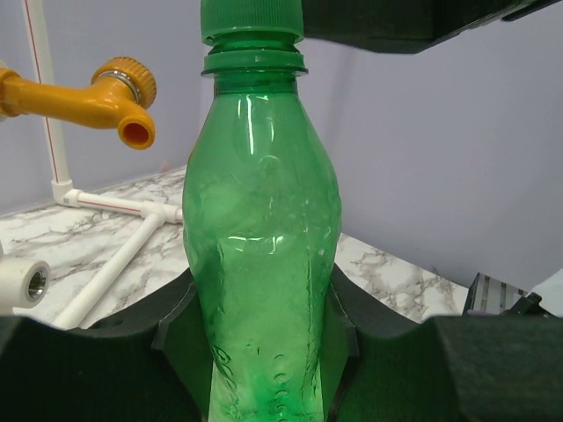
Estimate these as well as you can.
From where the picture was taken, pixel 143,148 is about 7.9 inches away.
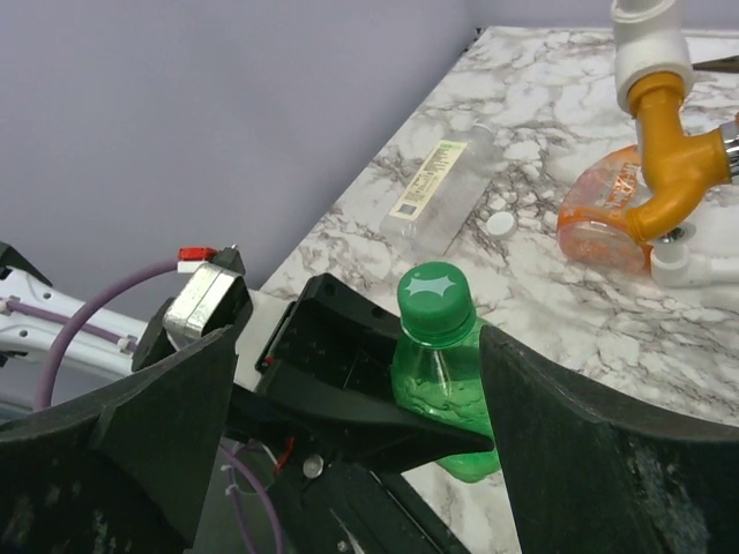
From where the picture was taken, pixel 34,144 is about 22.3 inches away.
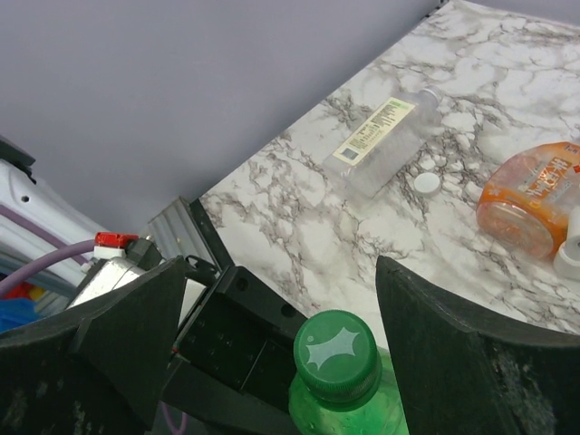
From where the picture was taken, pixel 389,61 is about 29.4 inches away.
